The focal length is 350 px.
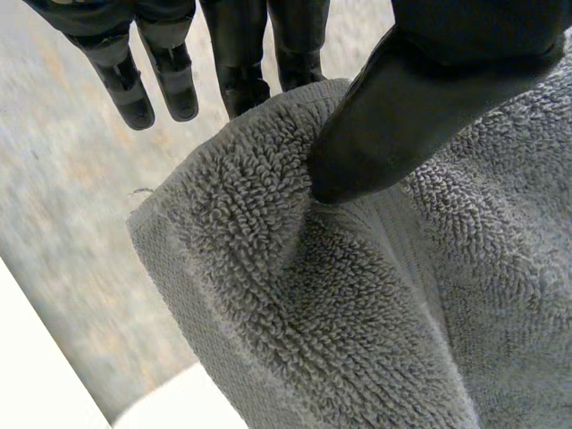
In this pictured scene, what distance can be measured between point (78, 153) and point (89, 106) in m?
0.084

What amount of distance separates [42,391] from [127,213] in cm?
29.7

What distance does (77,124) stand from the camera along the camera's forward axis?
0.607m

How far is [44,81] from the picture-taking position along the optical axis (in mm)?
591

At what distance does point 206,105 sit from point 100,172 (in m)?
0.228

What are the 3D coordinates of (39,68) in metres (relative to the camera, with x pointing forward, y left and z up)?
(0.589, 0.419, 0.253)

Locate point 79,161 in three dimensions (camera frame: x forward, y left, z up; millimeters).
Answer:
(610, 364, 99)

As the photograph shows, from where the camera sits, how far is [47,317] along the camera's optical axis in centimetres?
60.1

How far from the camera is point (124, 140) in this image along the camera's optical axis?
24.78 inches

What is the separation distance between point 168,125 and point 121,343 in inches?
16.12

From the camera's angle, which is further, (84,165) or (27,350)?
(84,165)

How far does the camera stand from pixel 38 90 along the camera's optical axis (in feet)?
1.934

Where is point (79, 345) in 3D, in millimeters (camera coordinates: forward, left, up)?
(615, 366, -227)

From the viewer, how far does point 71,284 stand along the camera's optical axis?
610 millimetres

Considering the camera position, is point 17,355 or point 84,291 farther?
point 84,291

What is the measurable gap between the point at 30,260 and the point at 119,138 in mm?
256

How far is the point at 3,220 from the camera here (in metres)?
0.580

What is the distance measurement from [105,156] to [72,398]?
40.4cm

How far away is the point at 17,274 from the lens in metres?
0.586

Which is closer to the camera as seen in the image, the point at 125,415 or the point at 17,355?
the point at 17,355

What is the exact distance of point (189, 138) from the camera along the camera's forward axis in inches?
26.01
